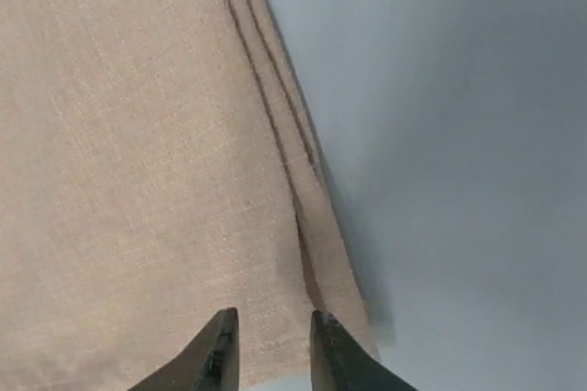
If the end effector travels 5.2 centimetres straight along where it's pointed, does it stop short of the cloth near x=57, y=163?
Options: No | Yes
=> Yes
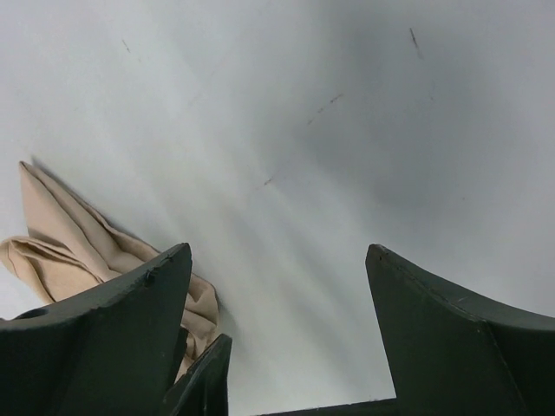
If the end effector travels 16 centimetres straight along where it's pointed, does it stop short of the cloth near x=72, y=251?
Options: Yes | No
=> No
